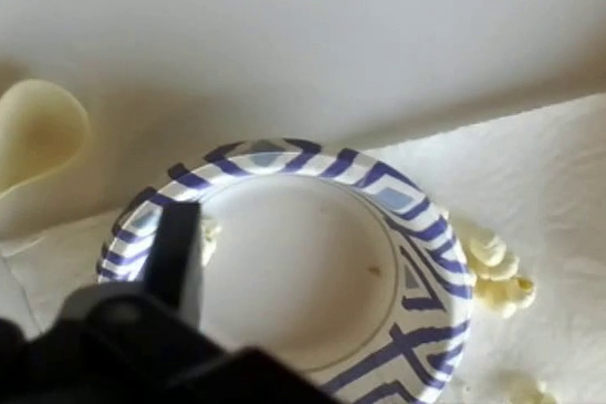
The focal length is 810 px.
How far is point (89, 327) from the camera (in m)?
0.112
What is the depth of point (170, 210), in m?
0.149
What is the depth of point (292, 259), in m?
0.348
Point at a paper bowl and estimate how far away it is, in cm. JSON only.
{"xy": [340, 282], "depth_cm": 35.2}
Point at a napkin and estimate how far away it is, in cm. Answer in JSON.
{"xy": [551, 172], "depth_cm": 32.8}
